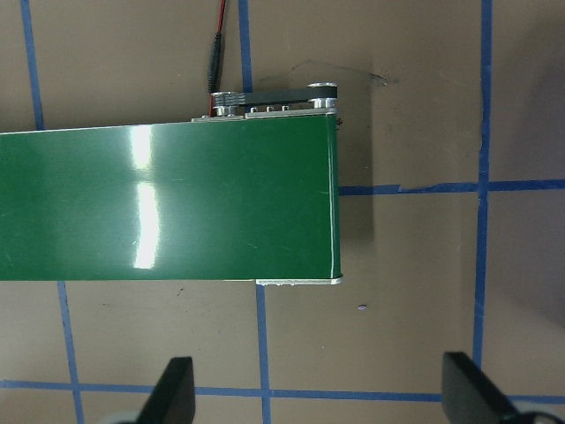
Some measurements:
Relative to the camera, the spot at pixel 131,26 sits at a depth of 43.4 centimeters.
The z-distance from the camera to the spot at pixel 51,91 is 45.6 centimeters.
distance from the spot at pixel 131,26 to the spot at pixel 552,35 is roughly 42.3 centimeters
